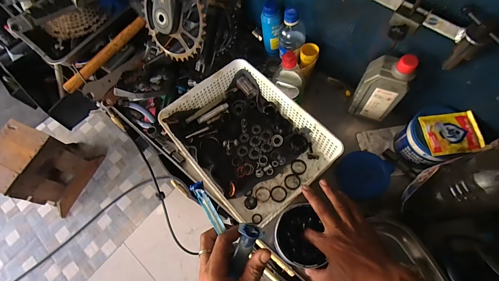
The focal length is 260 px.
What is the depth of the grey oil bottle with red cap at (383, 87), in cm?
52.5
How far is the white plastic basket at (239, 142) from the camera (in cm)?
57.0
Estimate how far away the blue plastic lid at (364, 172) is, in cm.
55.5
